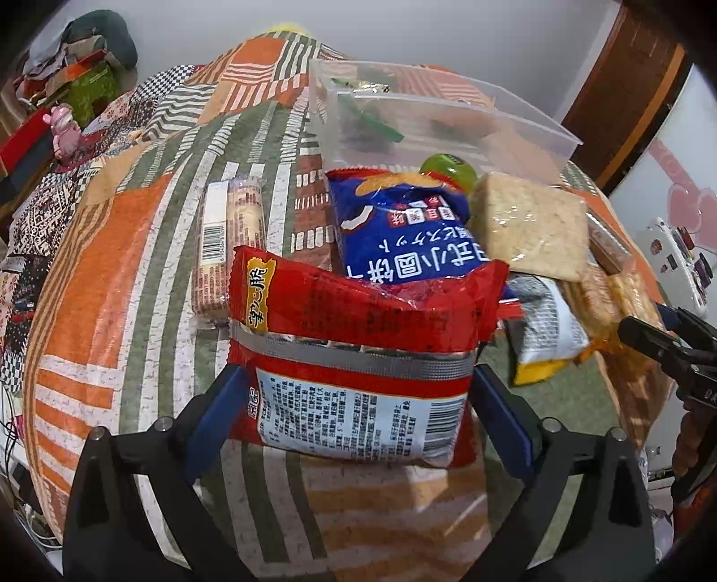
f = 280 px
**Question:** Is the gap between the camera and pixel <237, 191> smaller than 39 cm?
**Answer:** yes

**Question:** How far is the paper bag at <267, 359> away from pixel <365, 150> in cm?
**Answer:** I don't see a paper bag.

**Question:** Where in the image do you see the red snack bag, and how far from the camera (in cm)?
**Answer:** <354, 340>, 8.9 cm

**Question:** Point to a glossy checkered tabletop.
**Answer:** This image doesn't seem to have a glossy checkered tabletop in it.

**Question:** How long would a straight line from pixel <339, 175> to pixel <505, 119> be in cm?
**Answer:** 14.1 cm

